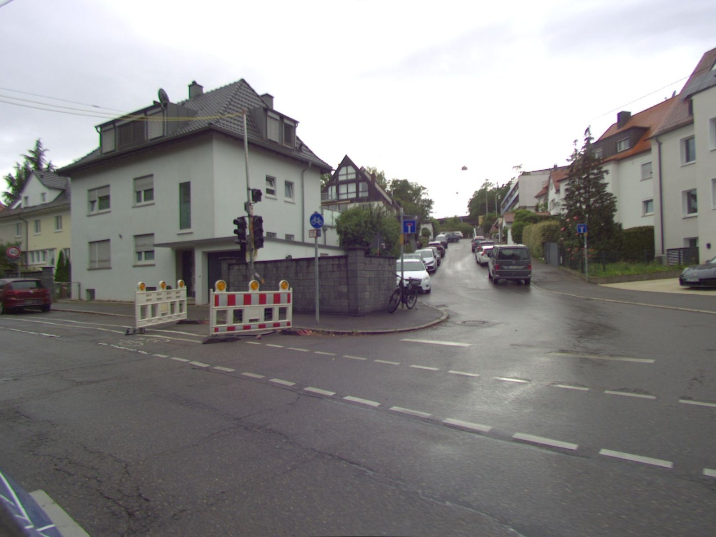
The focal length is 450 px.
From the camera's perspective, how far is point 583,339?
8391 millimetres

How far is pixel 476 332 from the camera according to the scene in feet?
32.6

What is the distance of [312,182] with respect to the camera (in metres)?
26.3

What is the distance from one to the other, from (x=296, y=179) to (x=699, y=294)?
18927 mm

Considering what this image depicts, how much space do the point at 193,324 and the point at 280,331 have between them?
3792mm

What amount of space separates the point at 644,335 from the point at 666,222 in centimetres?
2316

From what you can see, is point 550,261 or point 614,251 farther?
point 550,261

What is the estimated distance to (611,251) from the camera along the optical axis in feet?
83.7

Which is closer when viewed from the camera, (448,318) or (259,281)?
(448,318)

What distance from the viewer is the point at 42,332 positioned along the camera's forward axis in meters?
12.6

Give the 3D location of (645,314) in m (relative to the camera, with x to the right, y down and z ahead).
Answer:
(7.38, 1.16, 11.38)

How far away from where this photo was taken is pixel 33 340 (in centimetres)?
1071

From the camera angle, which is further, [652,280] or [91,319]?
[652,280]

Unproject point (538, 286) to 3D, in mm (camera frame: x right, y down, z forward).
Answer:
(8733, 838, 21507)

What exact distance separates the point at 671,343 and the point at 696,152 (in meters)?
21.5

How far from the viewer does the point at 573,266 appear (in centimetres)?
2627

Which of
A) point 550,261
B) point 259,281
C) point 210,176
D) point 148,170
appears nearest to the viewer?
point 259,281

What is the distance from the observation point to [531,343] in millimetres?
8388

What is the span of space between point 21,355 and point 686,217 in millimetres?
31125

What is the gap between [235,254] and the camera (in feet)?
60.9

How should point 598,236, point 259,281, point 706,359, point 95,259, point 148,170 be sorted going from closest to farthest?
point 706,359, point 259,281, point 148,170, point 95,259, point 598,236

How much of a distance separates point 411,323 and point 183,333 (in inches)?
226

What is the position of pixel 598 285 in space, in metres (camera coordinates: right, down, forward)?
(11.00, 0.76, 20.29)
